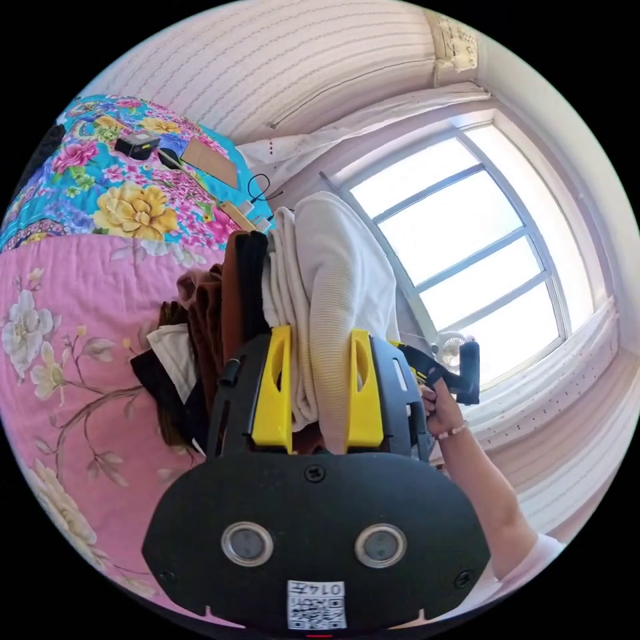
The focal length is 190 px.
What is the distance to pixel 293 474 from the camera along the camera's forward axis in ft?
0.15

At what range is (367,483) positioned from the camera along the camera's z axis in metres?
0.04

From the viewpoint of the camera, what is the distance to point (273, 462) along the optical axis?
0.05 meters

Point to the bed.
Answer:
(61, 347)

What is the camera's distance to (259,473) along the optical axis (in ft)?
0.15

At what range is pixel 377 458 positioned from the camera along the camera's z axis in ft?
0.16

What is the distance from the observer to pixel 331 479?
0.04 metres
